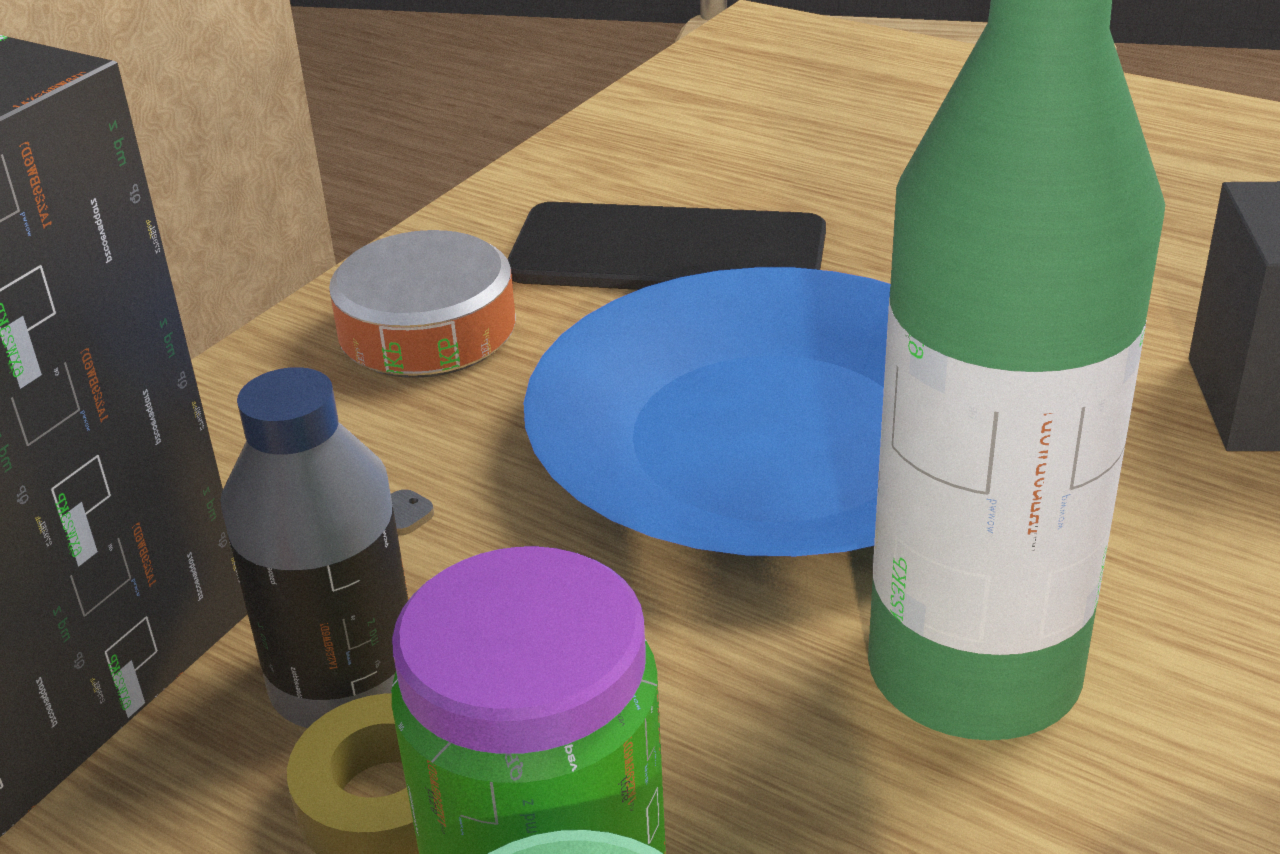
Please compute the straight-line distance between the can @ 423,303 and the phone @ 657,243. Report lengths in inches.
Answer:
5.7 inches.
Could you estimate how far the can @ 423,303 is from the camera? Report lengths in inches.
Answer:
28.1 inches.
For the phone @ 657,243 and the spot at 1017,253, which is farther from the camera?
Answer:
The phone @ 657,243.
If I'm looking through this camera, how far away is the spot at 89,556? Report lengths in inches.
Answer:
20.4 inches.
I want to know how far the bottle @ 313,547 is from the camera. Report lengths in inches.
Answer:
19.8 inches.
